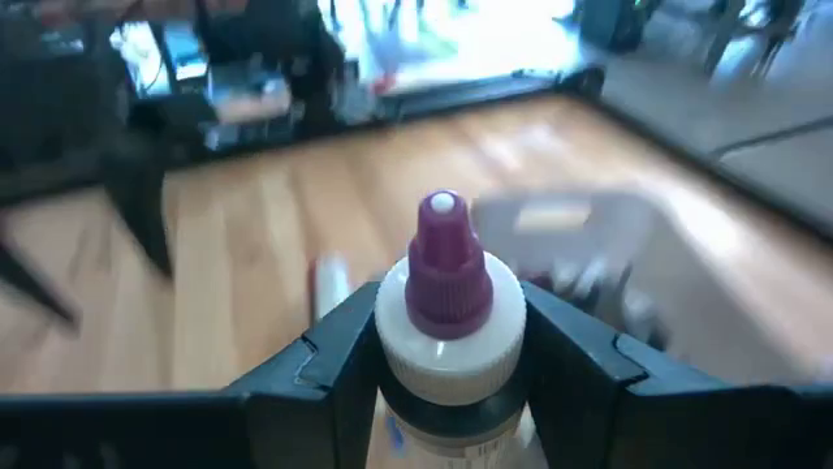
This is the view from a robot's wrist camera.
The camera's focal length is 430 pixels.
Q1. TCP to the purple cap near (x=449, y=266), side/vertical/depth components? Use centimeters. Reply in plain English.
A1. Using the gripper's own axes, the move from the fingertips to the purple cap near (x=449, y=266) is 0.5 cm to the left, 2.5 cm up and 2.9 cm back.

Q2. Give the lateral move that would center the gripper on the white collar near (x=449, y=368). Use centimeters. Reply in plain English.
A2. To line the gripper up with the white collar near (x=449, y=368), it needs to move 0.4 cm to the left.

